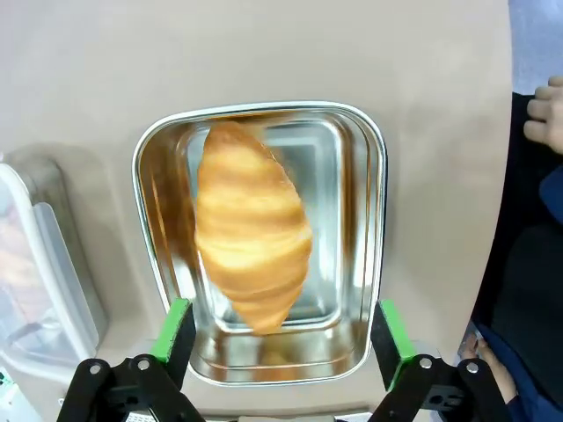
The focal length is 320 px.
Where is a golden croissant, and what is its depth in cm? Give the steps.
Position in the image: (252, 239)
Opposite edges: (196, 249), (303, 205)
Size in the image = sqrt((303 - 196)^2 + (249 - 205)^2) = 116 px
Real size: about 6.5 cm
Depth = focal length * real size / size in the image = 320 * 6.5 / 116 = 17.9 cm
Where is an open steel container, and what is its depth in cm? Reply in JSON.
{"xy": [361, 175], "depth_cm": 17.8}
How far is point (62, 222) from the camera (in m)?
0.19
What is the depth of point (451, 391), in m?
0.08
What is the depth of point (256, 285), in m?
0.18
